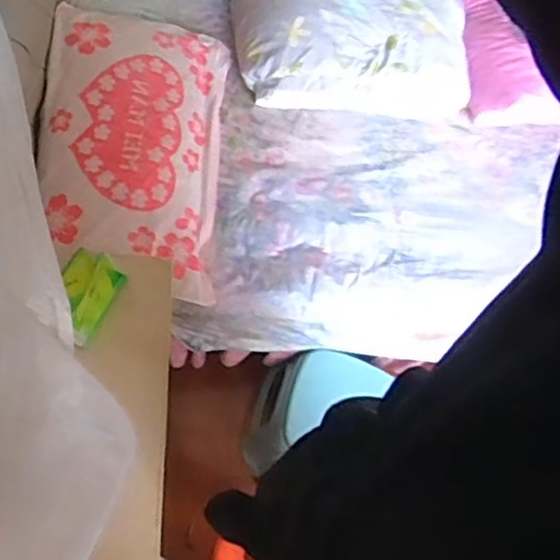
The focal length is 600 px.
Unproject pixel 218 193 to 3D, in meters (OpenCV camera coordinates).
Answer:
(-0.142, -0.202, 1.389)

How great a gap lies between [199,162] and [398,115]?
533 millimetres

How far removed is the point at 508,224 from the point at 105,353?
1.00m

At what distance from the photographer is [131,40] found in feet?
4.42

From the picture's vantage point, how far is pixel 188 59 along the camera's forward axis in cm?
141.8

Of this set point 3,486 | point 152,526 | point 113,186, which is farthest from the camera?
point 113,186

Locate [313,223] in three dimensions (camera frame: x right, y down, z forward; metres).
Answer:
(0.071, -0.136, 1.422)

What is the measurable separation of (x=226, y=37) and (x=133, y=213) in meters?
0.65

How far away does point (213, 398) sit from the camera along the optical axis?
1743mm

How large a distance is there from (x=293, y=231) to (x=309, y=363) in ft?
1.32

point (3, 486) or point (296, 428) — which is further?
point (296, 428)

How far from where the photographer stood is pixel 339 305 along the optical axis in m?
1.37

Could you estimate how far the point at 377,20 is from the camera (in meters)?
1.44

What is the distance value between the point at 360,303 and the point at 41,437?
2.956 feet

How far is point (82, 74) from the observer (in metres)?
1.27

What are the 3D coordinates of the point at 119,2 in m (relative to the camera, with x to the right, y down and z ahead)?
(-0.411, -0.734, 1.435)

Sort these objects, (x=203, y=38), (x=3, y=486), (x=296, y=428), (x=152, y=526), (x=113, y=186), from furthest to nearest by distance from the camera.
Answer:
(x=296, y=428) → (x=203, y=38) → (x=113, y=186) → (x=152, y=526) → (x=3, y=486)

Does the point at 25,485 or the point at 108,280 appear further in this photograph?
the point at 108,280

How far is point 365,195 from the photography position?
1474mm

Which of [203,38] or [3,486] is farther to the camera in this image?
[203,38]

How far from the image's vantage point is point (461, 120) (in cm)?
158.1

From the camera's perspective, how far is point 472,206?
5.010ft

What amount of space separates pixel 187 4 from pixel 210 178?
54.2 cm
